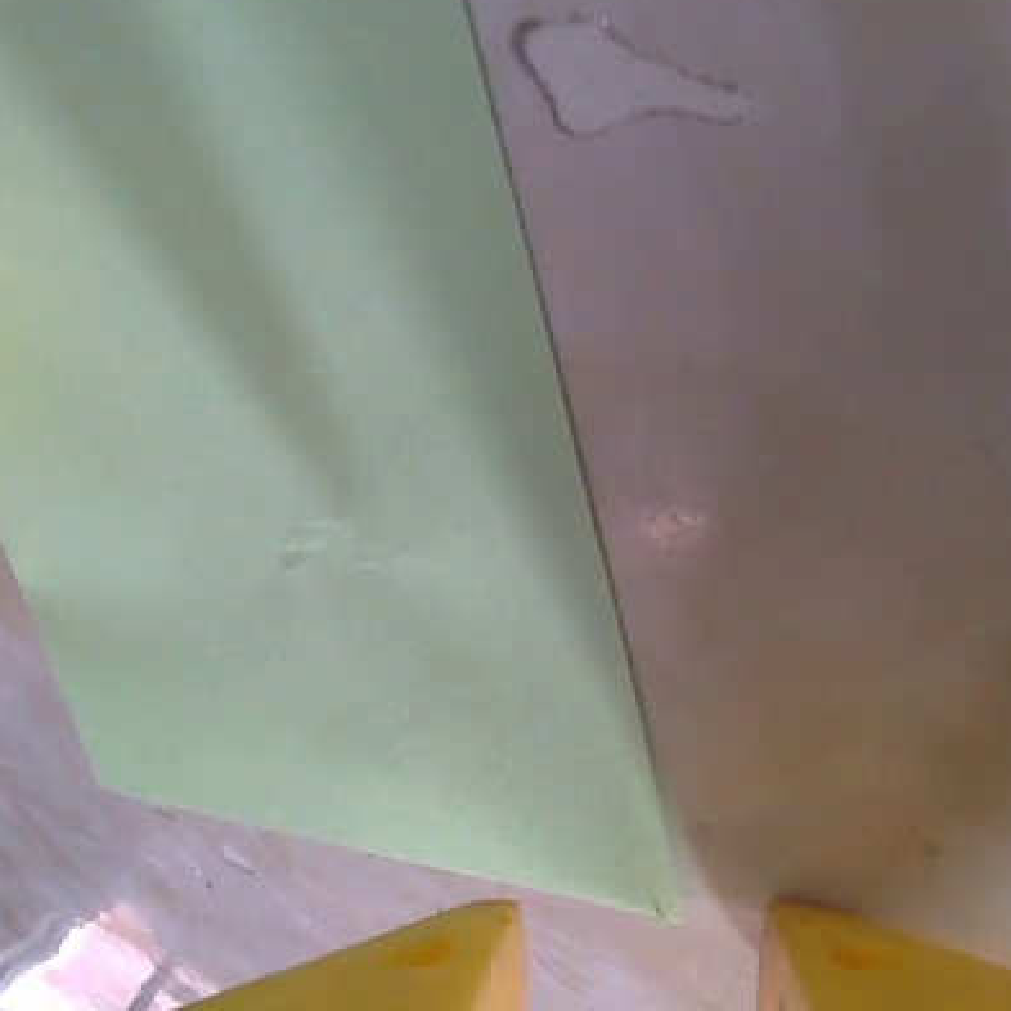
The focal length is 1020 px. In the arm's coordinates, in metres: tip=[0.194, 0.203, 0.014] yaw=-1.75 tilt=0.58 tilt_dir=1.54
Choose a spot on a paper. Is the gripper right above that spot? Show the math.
Paper: pixel (209, 281)
Where the gripper would land: (676, 907)
Gap right in the picture ≈ -0.049 m
Gap up in the picture ≈ 0.053 m
Picture right, in the arm's axes = (cos(yaw), sin(yaw)) = (cos(-1.75), sin(-1.75)) = (-0.178, -0.984)
Picture up, in the arm's axes = (-sin(yaw), cos(yaw)) = (0.984, -0.178)
Move = gap right · picture right + gap up · picture up = -0.049 · (-0.178, -0.984) + 0.053 · (0.984, -0.178) = (0.061, 0.039) m
Goal = tip + move = (0.194, 0.203) + (0.061, 0.039) = (0.255, 0.242) m
Distance to move = √(0.061² + 0.039²) = 0.072 m
Lined up (within 0.02 m)? 0.072 ≥ 0.02, so no
